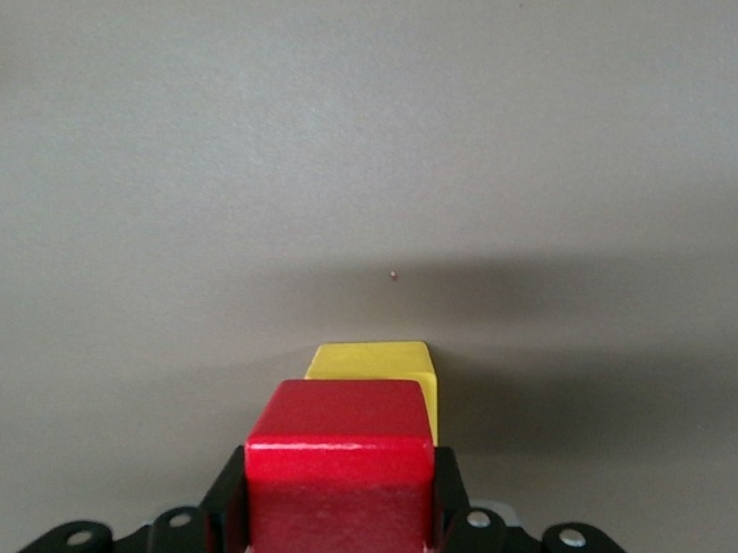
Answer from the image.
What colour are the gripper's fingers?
The gripper's fingers are black.
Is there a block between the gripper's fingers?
Yes, there is a block between the gripper's fingers.
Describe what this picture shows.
A red block sits between the black fingers of a gripper, with a yellow block just beyond it and a plain grey surface behind.
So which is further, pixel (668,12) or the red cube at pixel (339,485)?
Pixel (668,12)
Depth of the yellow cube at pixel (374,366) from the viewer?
Around 20.3 cm
